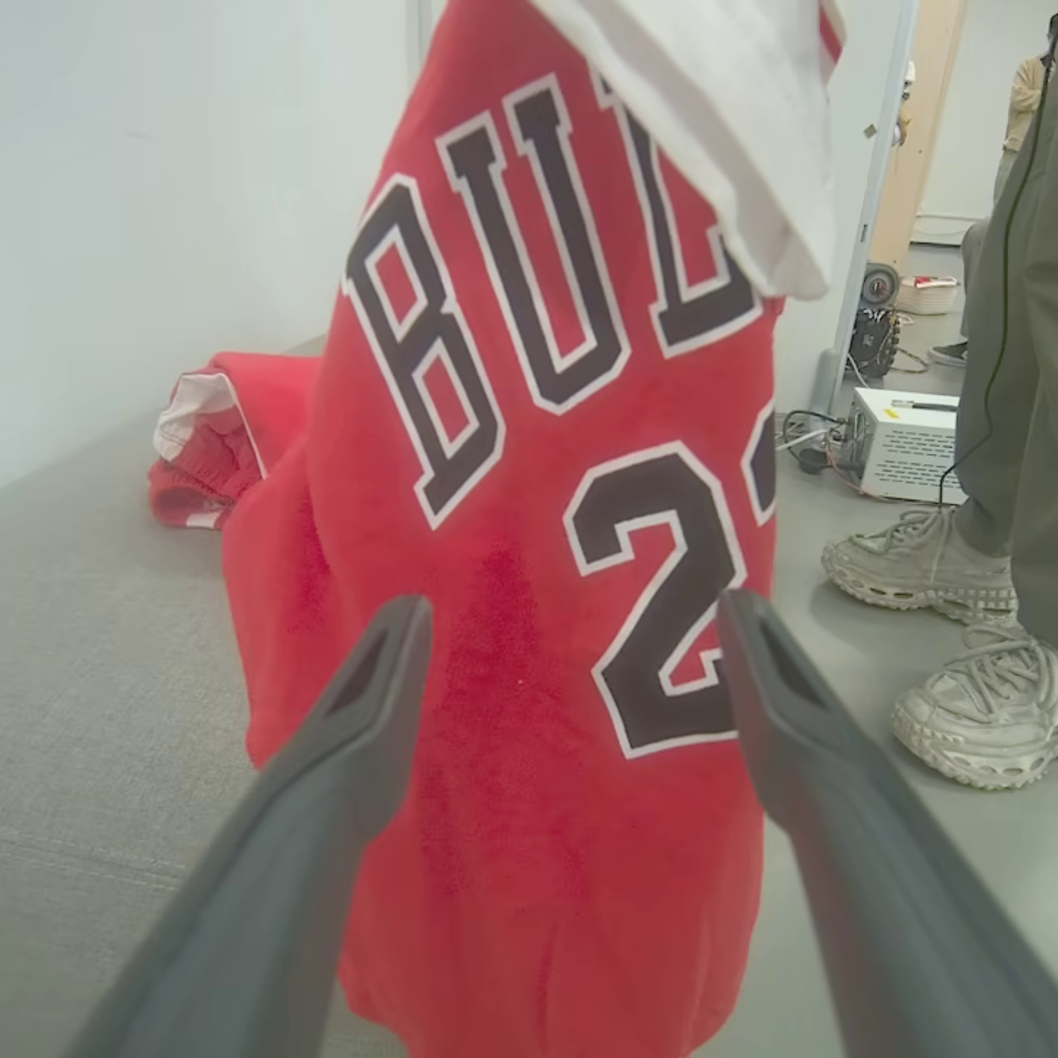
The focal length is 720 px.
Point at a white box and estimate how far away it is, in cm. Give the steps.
Pixel: (895, 457)
Endpoints: (891, 498), (901, 391)
Size in pixels = √((901 - 891)² + (498 - 391)²) = 107 px
Real size ≈ 19.3 cm
Distance = focal length × real size / size in pixels = 720 × 19.3 / 107 = 129.9 cm
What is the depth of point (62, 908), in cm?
26.8
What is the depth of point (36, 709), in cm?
31.3
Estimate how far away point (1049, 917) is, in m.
0.594
